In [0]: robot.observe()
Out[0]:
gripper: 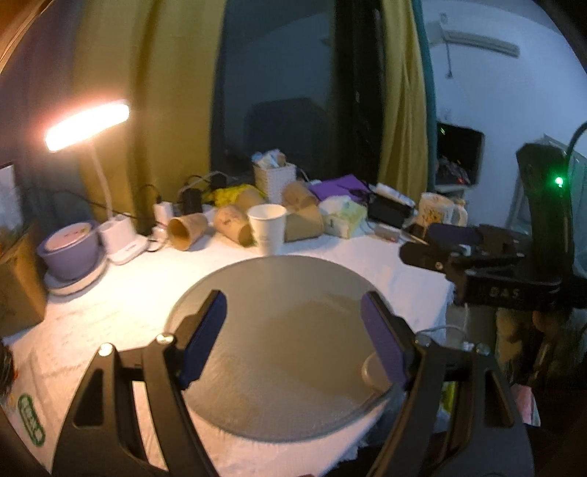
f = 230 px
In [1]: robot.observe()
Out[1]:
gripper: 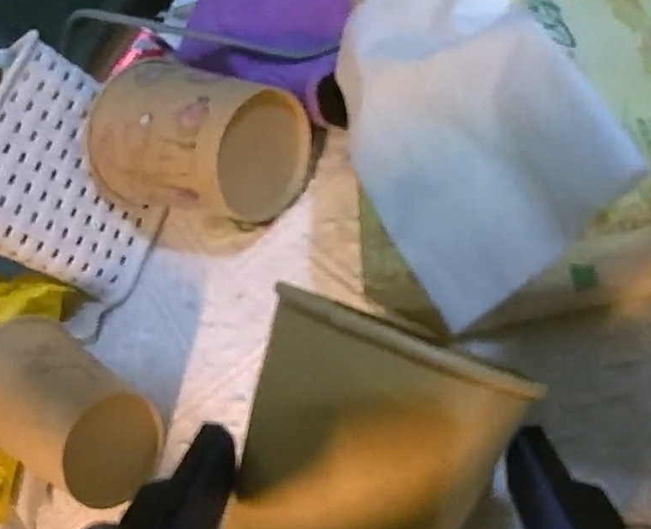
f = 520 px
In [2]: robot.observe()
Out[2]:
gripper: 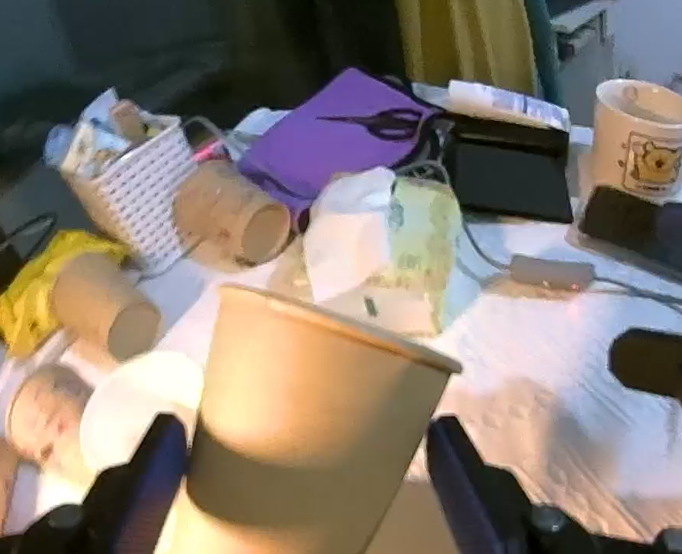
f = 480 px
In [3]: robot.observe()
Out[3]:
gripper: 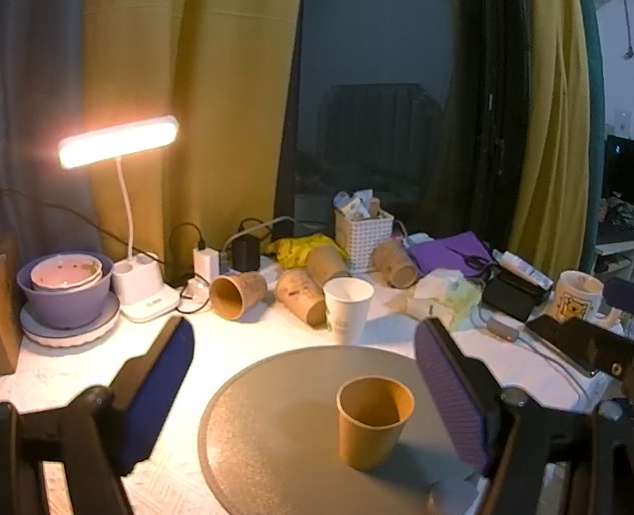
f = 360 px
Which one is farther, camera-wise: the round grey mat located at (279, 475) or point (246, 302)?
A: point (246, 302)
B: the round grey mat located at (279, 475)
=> A
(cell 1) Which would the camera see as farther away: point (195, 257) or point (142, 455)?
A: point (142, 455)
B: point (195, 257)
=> B
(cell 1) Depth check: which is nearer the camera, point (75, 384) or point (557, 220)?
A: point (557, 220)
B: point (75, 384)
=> A
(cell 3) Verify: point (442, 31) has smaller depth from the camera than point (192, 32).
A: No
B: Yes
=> A
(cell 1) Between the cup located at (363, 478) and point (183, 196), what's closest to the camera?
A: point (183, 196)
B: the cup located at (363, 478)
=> B
